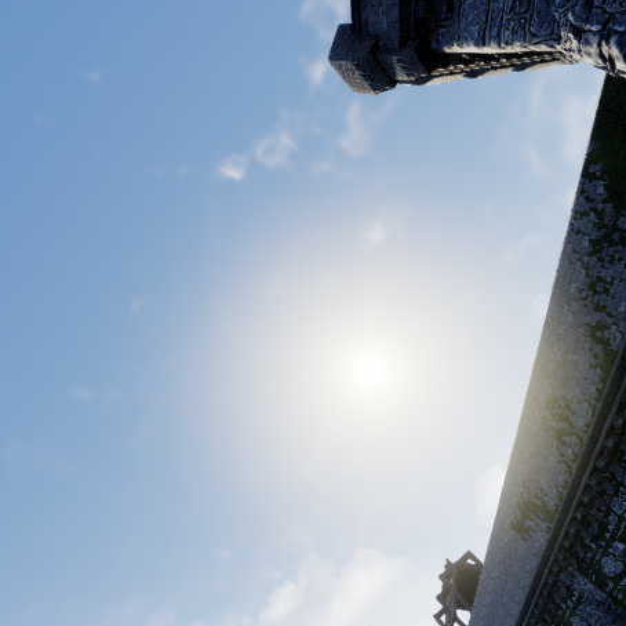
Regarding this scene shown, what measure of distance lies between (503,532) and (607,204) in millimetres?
15698

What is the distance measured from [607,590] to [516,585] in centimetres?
506

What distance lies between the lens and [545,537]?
1730 centimetres

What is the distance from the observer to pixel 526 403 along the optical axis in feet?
52.4

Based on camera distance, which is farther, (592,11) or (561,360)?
(561,360)

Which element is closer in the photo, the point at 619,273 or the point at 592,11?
the point at 592,11

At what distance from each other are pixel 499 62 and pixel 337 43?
198 inches

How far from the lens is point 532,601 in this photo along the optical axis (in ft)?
64.0

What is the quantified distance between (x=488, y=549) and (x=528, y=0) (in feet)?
73.7

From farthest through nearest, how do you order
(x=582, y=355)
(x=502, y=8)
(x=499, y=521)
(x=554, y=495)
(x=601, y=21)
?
1. (x=499, y=521)
2. (x=554, y=495)
3. (x=582, y=355)
4. (x=502, y=8)
5. (x=601, y=21)

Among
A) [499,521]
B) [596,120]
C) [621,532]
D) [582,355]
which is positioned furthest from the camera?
[499,521]

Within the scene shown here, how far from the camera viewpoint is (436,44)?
11.7 m

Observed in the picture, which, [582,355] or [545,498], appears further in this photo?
[545,498]

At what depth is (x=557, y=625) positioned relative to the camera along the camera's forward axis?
1914cm

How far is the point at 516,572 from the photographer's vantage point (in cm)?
1976

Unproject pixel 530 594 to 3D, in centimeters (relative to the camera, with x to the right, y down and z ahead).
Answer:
(1050, 1364, 1942)

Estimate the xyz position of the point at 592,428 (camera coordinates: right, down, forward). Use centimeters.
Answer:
(934, 389, 1376)

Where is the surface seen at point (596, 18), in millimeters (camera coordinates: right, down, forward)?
(5026, -5113, 7898)

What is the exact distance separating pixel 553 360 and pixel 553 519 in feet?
23.9

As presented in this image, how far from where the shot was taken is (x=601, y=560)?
1574 cm

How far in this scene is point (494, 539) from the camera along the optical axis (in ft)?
67.0

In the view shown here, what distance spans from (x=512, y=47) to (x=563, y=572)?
65.0ft

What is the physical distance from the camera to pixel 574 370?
45.2 ft
